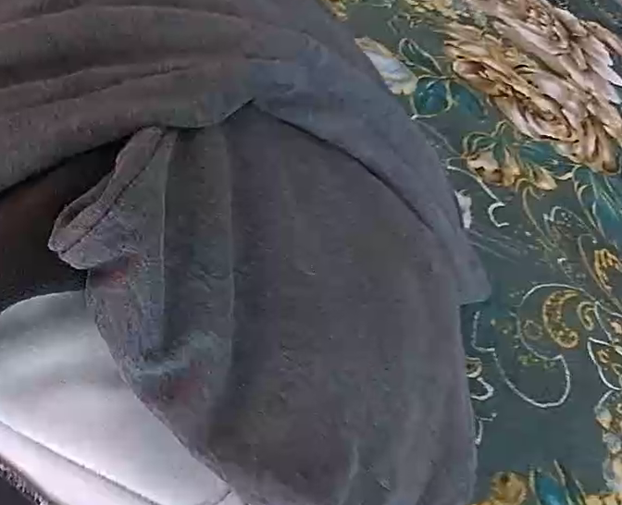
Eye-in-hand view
Find the real distance, not the image one, between the spot at (541, 395) and the bed cover @ (619, 198). Answer in millimeters. About 322 mm apart.
Can you measure the spot at (162, 218) to the spot at (63, 29) (millimeters)? Estimated: 87 mm.
Depth reading at the bed cover @ (619, 198) (millimeters)? It's about 619 mm away.
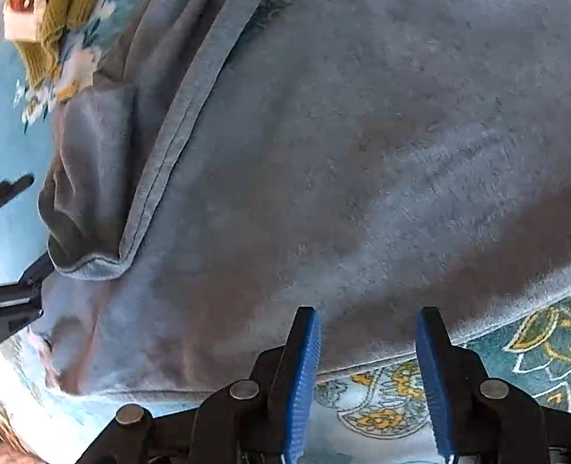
Find the real distance, not the image one, between the grey sweatshirt @ (460, 105) and the spot at (478, 326). Answer in millimeters. About 97 mm apart.
Can you measure the spot at (510, 241) to the spot at (249, 179) (millimeters)? Estimated: 136 mm.
Depth reading at the spot at (478, 326) (millimeters)? It's about 140 mm away.
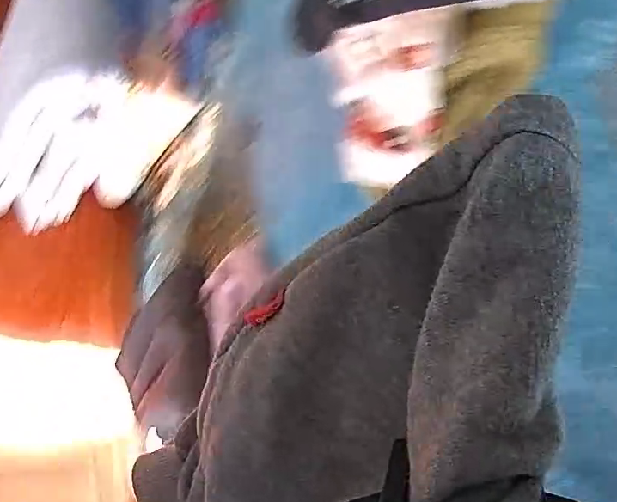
Find the real distance, not the image one, between the orange wooden floor @ (20, 263) and the spot at (503, 75). Answer in millimeters. About 1043 mm apart.
Can you measure the spot at (577, 26) to the spot at (282, 355) (millimeters)? Estimated: 382 mm.
Depth reading at the spot at (503, 75) (millimeters)? It's about 397 mm away.
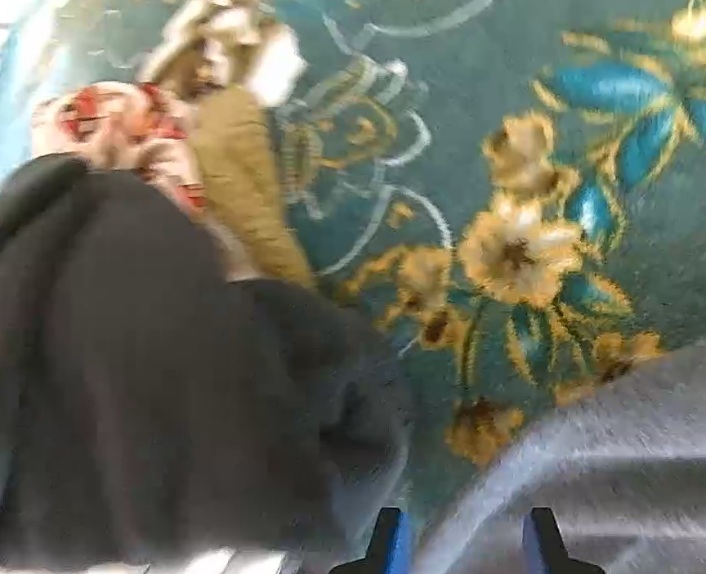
Find the real distance, not the image one, between the spot at (611, 2) and the teal carpet @ (627, 177). Answer in millimeters. About 73 mm apart.
Can you measure the spot at (315, 227) to the spot at (562, 170) (millimeters)? Estimated: 107 mm.
Depth reading at the spot at (611, 2) (millimeters)? It's about 150 mm away.
